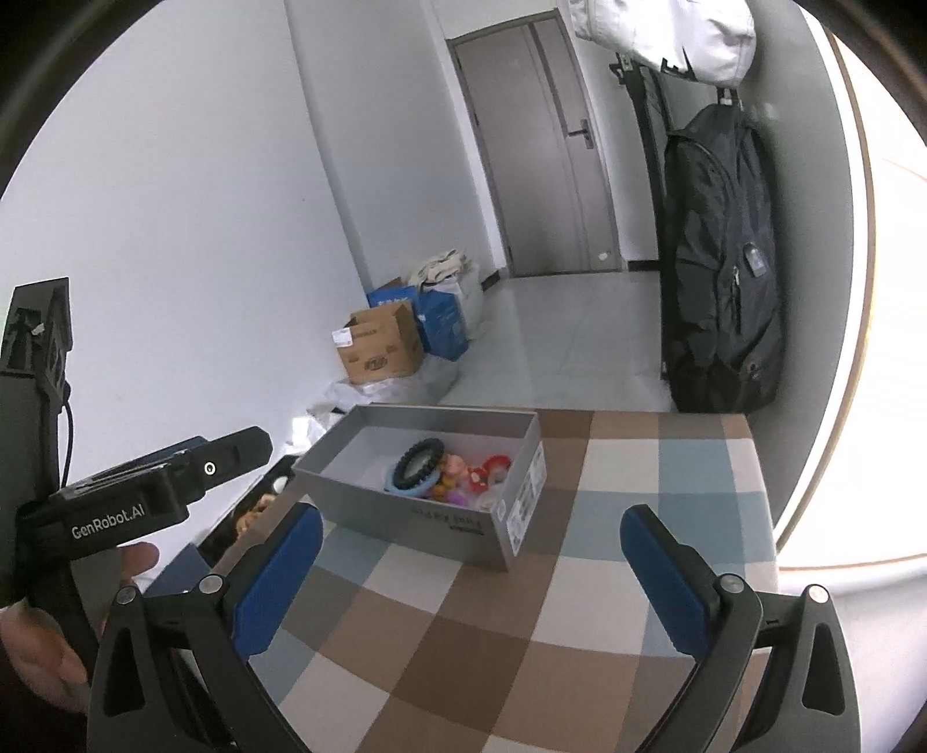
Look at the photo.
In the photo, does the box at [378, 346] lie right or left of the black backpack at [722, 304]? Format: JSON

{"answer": "left"}

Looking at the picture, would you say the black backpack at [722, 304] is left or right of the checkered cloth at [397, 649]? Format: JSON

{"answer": "right"}

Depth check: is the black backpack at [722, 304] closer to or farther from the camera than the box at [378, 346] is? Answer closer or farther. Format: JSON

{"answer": "closer"}

